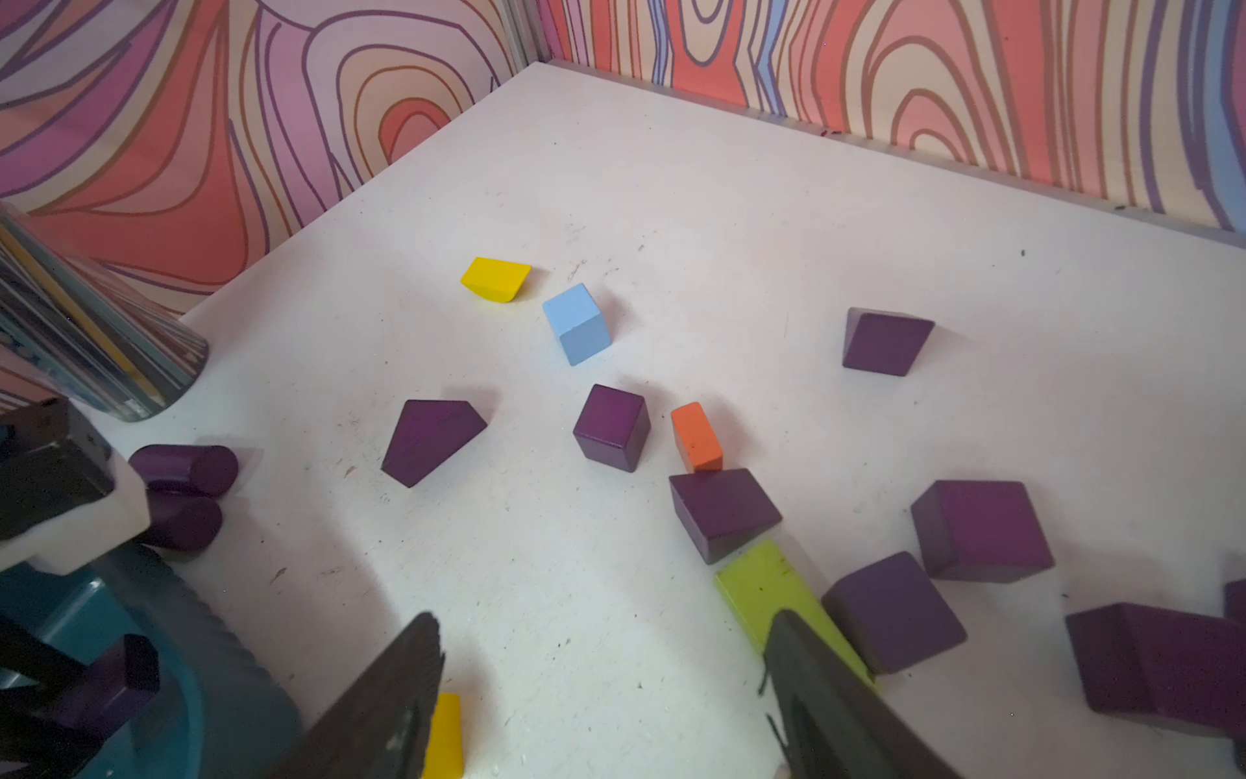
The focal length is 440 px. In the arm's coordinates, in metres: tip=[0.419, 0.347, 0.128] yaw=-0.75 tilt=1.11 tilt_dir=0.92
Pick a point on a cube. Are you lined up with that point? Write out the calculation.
Cube: pixel (613, 426)
Spot straight below the gripper: (655, 685)
Error right in the picture ≈ -0.013 m
Error up in the picture ≈ 0.102 m
Picture right, in the arm's axes = (cos(yaw), sin(yaw)) = (cos(-0.75), sin(-0.75)) = (0.732, -0.682)
Picture up, in the arm's axes = (-sin(yaw), cos(yaw)) = (0.682, 0.732)
Move = error right · picture right + error up · picture up = -0.013 · (0.732, -0.682) + 0.102 · (0.682, 0.732) = (0.060, 0.084) m
Goal = tip + move = (0.419, 0.347) + (0.060, 0.084) = (0.479, 0.431) m
Distance to move = √(0.060² + 0.084²) = 0.103 m
Lined up (within 0.02 m)? 0.103 ≥ 0.02, so no
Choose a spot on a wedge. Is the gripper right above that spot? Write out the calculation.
Wedge: pixel (431, 439)
Spot straight below the gripper: (655, 685)
Error right in the picture ≈ -0.122 m
Error up in the picture ≈ 0.112 m
Picture right, in the arm's axes = (cos(yaw), sin(yaw)) = (cos(-0.75), sin(-0.75)) = (0.732, -0.682)
Picture up, in the arm's axes = (-sin(yaw), cos(yaw)) = (0.682, 0.732)
Move = error right · picture right + error up · picture up = -0.122 · (0.732, -0.682) + 0.112 · (0.682, 0.732) = (-0.013, 0.165) m
Goal = tip + move = (0.419, 0.347) + (-0.013, 0.165) = (0.406, 0.512) m
Distance to move = √((-0.013)² + 0.165²) = 0.166 m
Lined up (within 0.02 m)? 0.166 ≥ 0.02, so no
